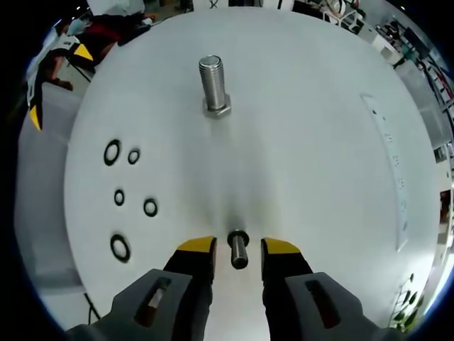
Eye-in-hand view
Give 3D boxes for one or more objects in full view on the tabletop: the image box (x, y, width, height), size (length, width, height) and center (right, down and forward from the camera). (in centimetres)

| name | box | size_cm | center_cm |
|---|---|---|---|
| silver metal bolt | [199, 55, 32, 64] | [2.6, 2.4, 6.6] | [-1.0, -7.0, 12.4] |

